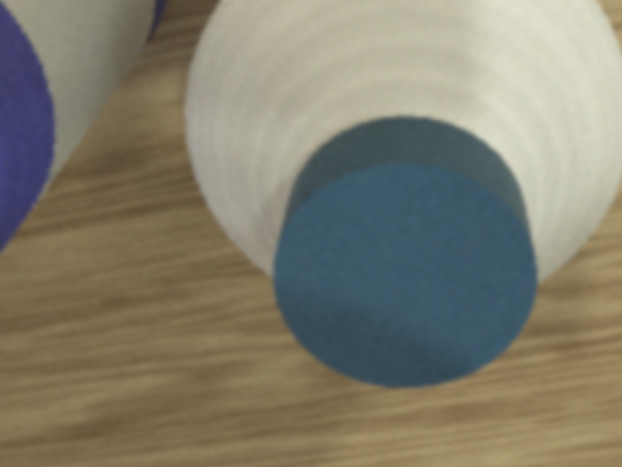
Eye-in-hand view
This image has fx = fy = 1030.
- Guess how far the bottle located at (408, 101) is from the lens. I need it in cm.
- 12.3 cm
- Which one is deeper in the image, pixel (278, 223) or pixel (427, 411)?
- pixel (427, 411)
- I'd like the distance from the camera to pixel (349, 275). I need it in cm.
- 11.6 cm
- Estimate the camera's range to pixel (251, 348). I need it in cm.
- 28.7 cm
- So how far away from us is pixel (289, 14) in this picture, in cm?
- 13.4 cm
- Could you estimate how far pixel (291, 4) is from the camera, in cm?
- 13.5 cm
